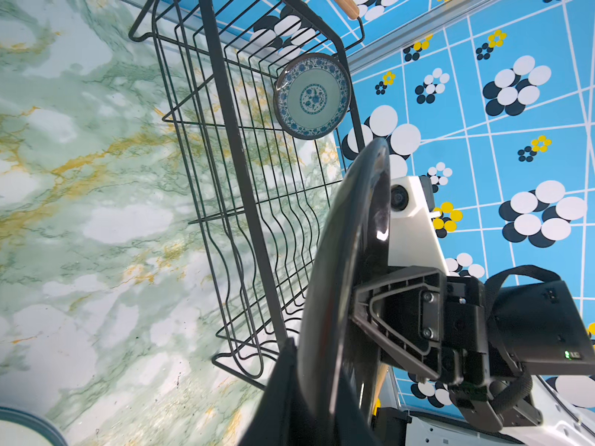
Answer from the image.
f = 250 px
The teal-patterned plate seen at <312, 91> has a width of 0.150m.
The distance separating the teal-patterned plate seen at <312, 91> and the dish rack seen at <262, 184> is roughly 0.195m.
